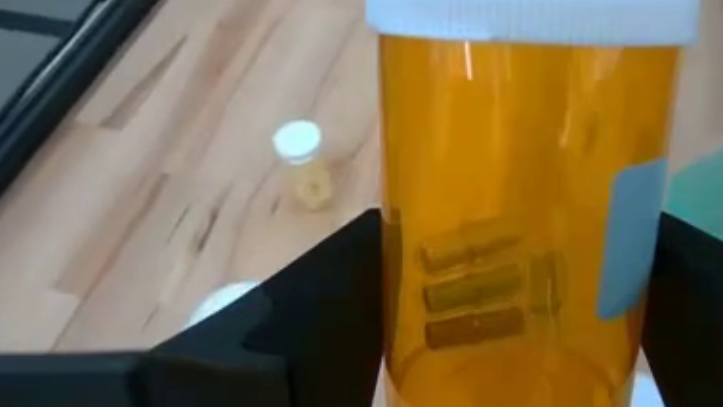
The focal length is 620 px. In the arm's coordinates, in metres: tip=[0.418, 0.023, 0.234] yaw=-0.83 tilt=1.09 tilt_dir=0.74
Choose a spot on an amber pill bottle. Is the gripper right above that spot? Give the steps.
Amber pill bottle: at (521, 214)
Where the gripper would land: (503, 232)
Error right in the image ≈ -0.001 m
Error up in the image ≈ -0.017 m, ignoring height (the point only appears above the landing spot because of the viewpoint)
Image right, in the arm's axes = (cos(yaw), sin(yaw)) = (cos(-0.83), sin(-0.83)) = (0.675, -0.738)
Image up, in the arm's axes = (-sin(yaw), cos(yaw)) = (0.738, 0.675)
Move = error right × image right + error up × image up = -0.001 × (0.675, -0.738) + (-0.017) × (0.738, 0.675) = (-0.013, -0.011) m
Target = tip + move = (0.418, 0.023) + (-0.013, -0.011) = (0.405, 0.012) m
Distance to move = √((-0.013)² + (-0.011)²) = 0.017 m
Lined up (within 0.02 m)? 0.017 < 0.02, so yes
